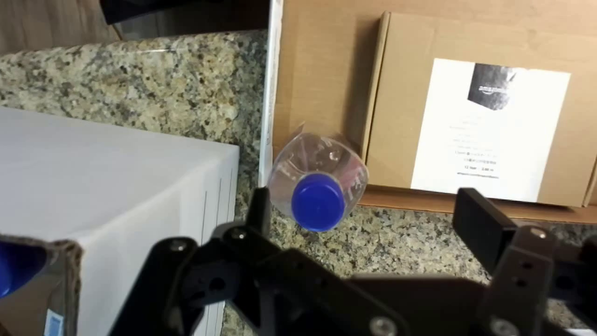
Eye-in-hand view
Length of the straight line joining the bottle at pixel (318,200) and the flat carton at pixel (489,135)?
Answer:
approx. 22.9 cm
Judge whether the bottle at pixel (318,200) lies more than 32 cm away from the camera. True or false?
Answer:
false
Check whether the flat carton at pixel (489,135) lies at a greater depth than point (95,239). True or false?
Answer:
true
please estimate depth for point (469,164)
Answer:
approx. 33.8 cm
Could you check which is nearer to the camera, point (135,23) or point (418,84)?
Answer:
point (418,84)
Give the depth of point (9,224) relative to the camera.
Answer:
approx. 12.1 cm
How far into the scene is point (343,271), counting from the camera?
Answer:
approx. 40.1 cm
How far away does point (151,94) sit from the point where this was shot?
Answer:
approx. 36.0 cm
